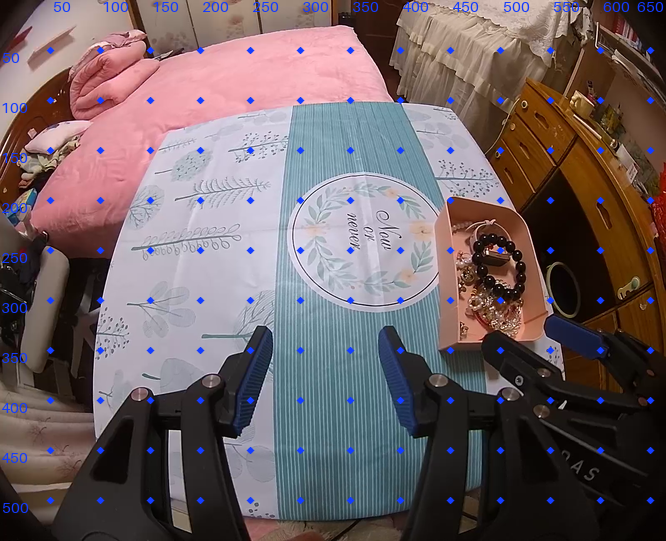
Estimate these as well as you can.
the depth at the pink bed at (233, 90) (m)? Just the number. 0.786
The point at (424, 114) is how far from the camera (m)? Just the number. 0.452
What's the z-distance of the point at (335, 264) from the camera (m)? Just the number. 0.299
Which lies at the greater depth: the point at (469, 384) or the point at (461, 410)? point at (469, 384)
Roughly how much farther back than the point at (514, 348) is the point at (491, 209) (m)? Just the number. 0.188
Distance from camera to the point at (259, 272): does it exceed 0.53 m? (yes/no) no
